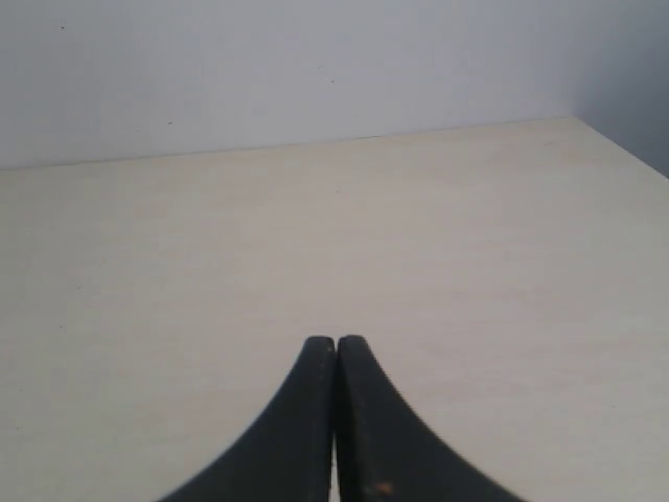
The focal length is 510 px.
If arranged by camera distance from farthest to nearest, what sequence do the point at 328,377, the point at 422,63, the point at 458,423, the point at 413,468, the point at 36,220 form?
the point at 422,63 → the point at 36,220 → the point at 458,423 → the point at 328,377 → the point at 413,468

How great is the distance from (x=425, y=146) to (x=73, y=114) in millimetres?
420

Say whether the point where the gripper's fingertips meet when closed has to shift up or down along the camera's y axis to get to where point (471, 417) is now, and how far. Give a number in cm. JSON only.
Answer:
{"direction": "down", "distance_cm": 8.1}

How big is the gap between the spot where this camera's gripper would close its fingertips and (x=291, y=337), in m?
0.26

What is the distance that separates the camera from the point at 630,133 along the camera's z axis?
71.7 cm

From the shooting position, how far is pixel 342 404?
0.10m

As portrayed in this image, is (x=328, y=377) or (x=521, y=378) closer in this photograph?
(x=328, y=377)

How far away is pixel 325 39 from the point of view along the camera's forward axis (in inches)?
22.99

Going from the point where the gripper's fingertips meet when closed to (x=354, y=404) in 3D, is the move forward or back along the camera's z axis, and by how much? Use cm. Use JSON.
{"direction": "back", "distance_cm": 3.3}

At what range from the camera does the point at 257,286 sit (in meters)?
0.43

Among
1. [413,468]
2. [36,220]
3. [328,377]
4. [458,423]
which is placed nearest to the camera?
[413,468]

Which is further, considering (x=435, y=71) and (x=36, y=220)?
(x=435, y=71)

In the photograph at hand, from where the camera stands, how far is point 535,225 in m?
0.48

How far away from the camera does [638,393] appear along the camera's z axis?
12.65 inches

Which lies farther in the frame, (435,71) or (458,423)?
(435,71)

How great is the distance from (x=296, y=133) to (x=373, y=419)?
59.4 cm

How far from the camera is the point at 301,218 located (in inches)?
20.12

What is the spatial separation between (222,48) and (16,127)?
263 mm

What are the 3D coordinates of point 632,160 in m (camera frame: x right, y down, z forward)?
(0.334, -0.078, 0.580)

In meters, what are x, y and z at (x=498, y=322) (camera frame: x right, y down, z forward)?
(0.120, 0.067, 0.377)

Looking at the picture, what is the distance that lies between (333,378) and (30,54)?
1.992ft

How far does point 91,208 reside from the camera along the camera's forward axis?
546 millimetres

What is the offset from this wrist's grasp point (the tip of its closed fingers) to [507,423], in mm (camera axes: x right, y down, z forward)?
(104, 82, 188)

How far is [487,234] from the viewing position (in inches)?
18.55

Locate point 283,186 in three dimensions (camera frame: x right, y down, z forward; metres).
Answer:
(-0.054, -0.048, 0.567)

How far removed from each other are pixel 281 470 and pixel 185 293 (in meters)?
0.37

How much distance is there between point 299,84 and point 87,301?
34.1 cm
